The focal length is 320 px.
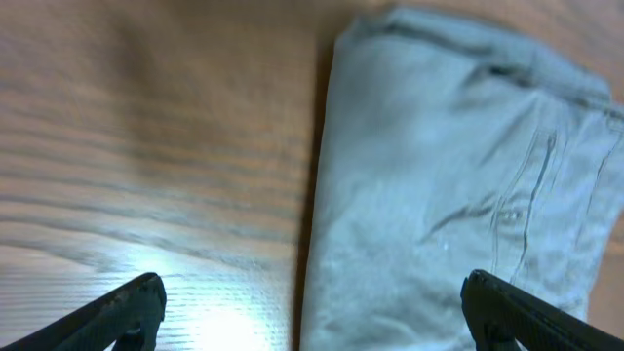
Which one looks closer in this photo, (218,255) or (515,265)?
(218,255)

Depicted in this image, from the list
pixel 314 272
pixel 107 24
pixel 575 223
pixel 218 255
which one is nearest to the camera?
pixel 107 24

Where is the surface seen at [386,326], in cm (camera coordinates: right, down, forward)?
(5.4, 11.1, 23.3)

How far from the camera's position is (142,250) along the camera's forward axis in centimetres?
16.9

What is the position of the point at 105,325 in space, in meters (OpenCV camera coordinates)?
(-0.046, 0.033, 0.069)

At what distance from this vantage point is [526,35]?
24.8 cm

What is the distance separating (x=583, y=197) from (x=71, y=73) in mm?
417

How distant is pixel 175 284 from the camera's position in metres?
0.178

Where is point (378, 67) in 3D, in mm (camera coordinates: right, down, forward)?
(42, -70, 204)

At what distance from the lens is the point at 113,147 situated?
6.19 inches

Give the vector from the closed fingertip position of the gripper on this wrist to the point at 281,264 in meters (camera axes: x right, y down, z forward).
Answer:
(-0.020, 0.022, 0.104)

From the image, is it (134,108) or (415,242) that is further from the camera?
(415,242)

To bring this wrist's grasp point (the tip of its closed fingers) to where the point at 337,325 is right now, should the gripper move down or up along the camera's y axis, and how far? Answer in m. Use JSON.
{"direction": "down", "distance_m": 0.068}

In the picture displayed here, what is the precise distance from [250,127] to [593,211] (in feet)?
1.156

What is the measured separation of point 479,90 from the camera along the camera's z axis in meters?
0.238

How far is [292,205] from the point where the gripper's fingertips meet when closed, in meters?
0.103

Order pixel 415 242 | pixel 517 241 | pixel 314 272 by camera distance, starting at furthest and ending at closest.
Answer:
pixel 517 241
pixel 415 242
pixel 314 272

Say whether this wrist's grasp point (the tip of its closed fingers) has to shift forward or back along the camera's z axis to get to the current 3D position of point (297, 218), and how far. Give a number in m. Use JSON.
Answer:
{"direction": "forward", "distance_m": 0.104}

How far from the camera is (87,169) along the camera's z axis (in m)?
0.154

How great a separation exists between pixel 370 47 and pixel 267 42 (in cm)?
6.6

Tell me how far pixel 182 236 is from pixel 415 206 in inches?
6.19

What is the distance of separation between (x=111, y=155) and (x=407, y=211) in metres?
0.186

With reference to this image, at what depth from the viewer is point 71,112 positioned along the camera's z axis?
14.9cm

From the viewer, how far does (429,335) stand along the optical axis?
25.0 cm

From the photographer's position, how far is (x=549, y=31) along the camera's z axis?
0.257m

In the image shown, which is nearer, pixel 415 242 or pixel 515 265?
pixel 415 242

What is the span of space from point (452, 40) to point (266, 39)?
0.436 ft
